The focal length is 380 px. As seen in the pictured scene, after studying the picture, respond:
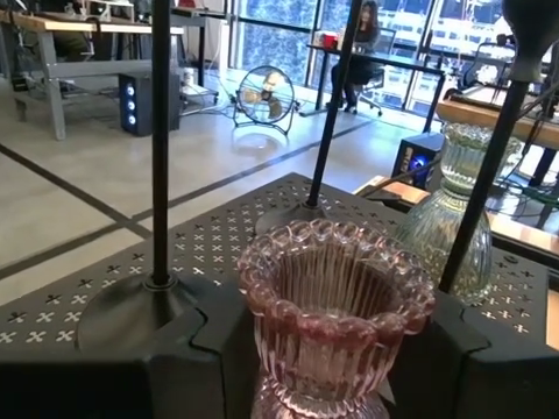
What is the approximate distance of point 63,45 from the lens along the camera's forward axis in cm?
290.9

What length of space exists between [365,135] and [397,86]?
2.349 ft

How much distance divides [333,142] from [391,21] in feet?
5.22

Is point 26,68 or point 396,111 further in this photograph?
point 396,111

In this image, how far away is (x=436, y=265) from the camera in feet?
0.73

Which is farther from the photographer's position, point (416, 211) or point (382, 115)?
point (382, 115)

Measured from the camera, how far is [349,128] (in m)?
4.12

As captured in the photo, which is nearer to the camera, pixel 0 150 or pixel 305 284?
pixel 305 284

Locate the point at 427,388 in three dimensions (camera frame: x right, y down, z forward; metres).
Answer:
(0.028, 0.033, 0.069)

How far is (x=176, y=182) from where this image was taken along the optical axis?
2533 millimetres

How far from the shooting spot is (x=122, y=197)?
7.456 feet

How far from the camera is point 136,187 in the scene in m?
2.40

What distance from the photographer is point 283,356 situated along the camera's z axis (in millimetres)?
78

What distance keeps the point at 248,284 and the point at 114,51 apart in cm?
375.7

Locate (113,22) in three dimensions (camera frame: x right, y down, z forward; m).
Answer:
(-1.280, -1.440, 2.914)

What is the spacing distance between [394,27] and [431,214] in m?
4.42

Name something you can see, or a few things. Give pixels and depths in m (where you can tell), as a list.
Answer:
- greenish glass cup (454, 221)
- pinkish glass cup (334, 296)
- black holder stems (158, 139): 0.136 m

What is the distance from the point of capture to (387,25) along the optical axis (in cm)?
406.0
